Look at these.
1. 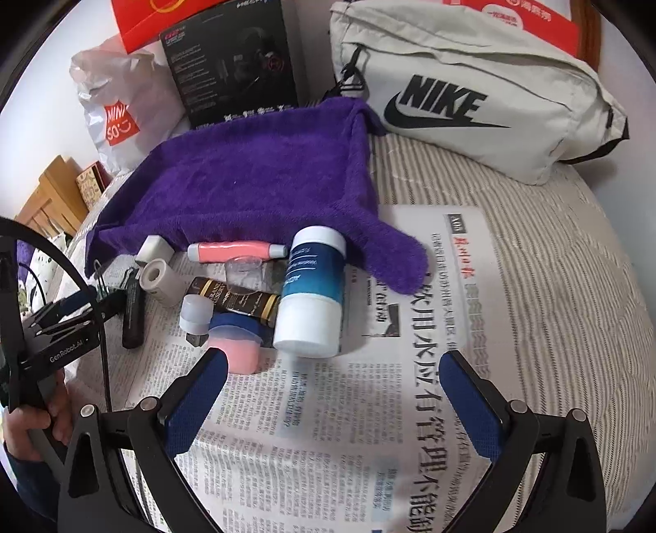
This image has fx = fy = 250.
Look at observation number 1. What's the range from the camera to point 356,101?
0.248 m
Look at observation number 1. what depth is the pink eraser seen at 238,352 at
0.136 m
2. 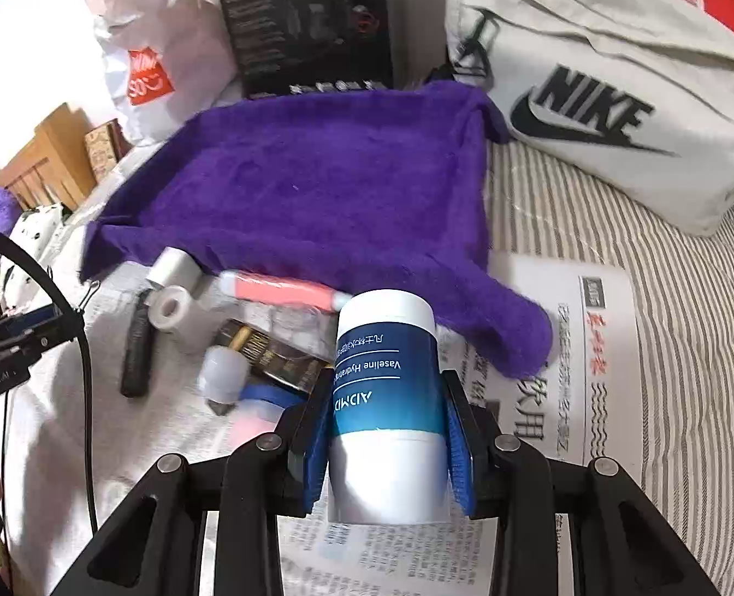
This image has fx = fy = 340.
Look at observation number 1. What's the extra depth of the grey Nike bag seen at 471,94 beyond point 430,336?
0.029 m
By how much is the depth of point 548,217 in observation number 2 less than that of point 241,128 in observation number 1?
0.081 m
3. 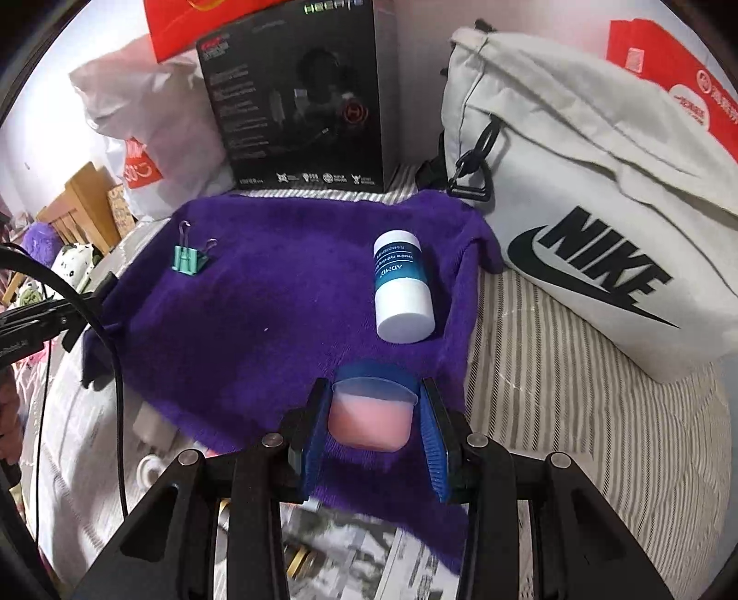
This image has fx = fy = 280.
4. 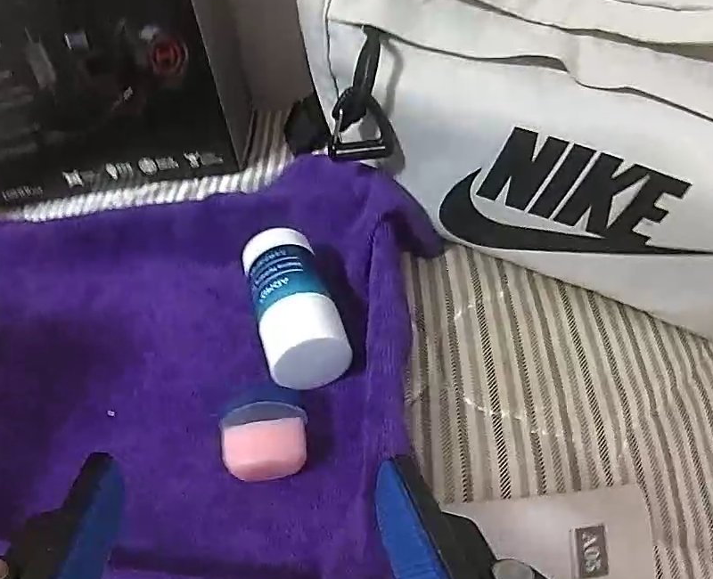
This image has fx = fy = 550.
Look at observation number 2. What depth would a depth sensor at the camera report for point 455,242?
0.152 m
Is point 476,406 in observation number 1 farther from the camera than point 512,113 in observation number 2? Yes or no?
no
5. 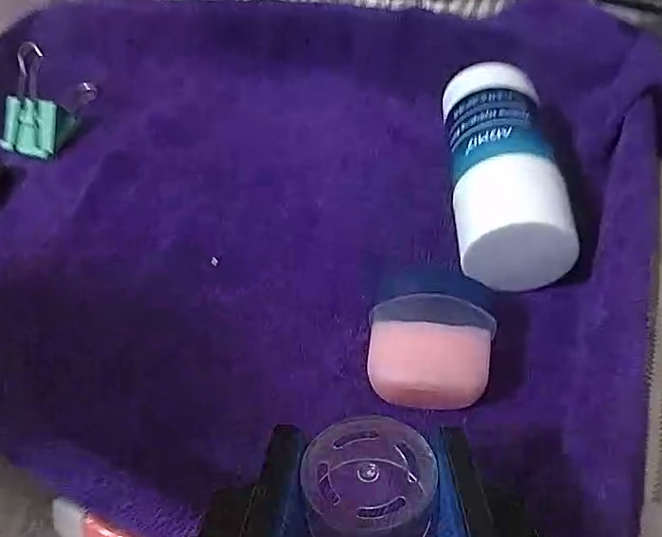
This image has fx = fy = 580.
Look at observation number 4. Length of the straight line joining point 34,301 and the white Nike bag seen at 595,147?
0.320 m
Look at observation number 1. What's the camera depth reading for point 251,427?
0.121 m
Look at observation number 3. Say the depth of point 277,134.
0.259 m
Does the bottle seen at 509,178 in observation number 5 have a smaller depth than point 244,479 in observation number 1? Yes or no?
no
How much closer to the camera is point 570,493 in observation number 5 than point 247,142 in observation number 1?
0.179 m
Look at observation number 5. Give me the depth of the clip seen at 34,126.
0.250 m
